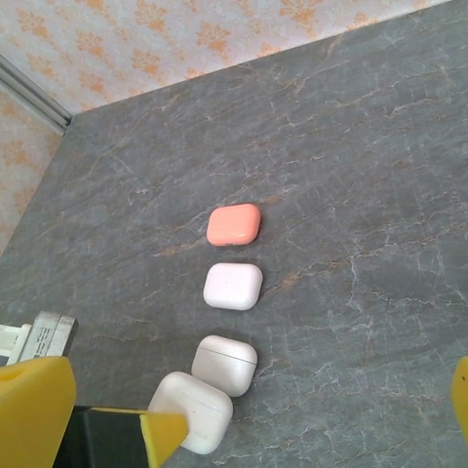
| the white charging case at 232,287 from gripper fingertips | 26.7 cm |
